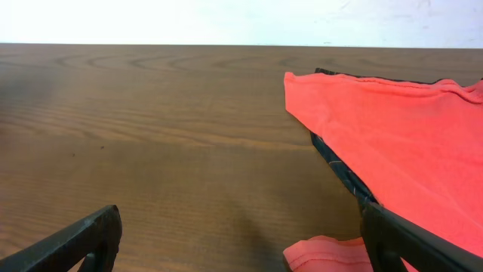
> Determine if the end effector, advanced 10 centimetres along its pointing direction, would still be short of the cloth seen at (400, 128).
Yes
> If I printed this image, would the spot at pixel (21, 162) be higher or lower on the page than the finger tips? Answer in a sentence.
The spot at pixel (21, 162) is higher in the image.
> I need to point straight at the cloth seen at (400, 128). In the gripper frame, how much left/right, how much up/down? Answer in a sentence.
Aligning the claw with the cloth seen at (400, 128) in the end effector's frame takes 21.9 centimetres to the right and 5.8 centimetres down.
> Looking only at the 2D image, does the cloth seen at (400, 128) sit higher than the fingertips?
Yes.
